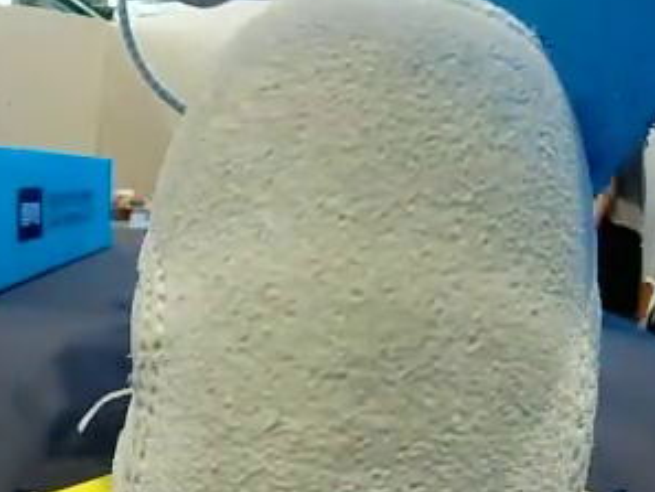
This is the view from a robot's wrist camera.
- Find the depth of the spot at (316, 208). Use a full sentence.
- The picture puts the spot at (316, 208) at a depth of 5cm.
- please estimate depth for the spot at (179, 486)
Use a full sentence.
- The camera sees the spot at (179, 486) at a depth of 5cm.
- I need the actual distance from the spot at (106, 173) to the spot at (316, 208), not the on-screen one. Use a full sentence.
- The distance of the spot at (106, 173) from the spot at (316, 208) is about 70cm.
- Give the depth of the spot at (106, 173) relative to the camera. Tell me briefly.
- The spot at (106, 173) appears at a camera distance of 65cm.
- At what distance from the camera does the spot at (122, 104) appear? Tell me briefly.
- The spot at (122, 104) is at a depth of 243cm.
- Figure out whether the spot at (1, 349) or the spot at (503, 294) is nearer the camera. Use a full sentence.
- Comparing the spot at (503, 294) and the spot at (1, 349), the smaller distance from the camera belongs to the spot at (503, 294).
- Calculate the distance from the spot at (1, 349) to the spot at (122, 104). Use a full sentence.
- distance from the spot at (1, 349) to the spot at (122, 104) is roughly 255cm
